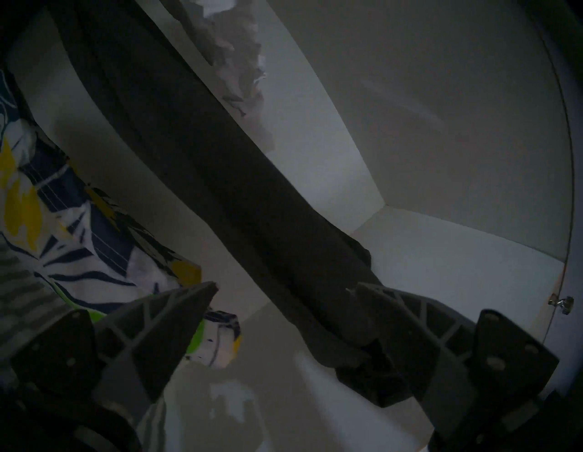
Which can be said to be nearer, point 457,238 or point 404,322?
point 404,322

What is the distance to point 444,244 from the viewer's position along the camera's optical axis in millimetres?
466

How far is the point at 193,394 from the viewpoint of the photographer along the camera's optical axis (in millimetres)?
532

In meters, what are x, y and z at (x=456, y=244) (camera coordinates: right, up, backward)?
(0.369, -0.048, -0.445)

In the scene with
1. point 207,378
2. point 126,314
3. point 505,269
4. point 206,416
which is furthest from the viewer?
point 207,378

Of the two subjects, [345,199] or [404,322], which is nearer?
[404,322]

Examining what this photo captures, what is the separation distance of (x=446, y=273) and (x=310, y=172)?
398 millimetres

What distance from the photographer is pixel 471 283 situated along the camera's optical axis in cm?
36.2

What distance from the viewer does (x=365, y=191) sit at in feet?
2.174

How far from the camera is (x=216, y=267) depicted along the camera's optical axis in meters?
0.613

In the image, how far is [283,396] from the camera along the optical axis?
403 millimetres

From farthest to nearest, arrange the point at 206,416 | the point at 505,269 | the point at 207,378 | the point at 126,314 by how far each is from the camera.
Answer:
1. the point at 207,378
2. the point at 206,416
3. the point at 505,269
4. the point at 126,314

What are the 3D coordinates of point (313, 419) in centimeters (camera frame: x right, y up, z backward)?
(4.3, -34.1, -33.6)

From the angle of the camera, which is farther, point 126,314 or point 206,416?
point 206,416

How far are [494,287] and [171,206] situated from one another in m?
0.705

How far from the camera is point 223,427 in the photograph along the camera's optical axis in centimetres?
40.3

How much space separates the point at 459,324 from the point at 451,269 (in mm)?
447

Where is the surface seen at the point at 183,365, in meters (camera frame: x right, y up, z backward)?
(-0.342, -0.469, -0.660)

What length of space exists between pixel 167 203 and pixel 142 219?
0.077 m

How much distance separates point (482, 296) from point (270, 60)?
0.656 meters

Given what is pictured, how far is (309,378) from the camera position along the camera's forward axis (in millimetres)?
407

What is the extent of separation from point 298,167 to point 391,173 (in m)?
0.247

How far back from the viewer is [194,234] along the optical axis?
57.3cm
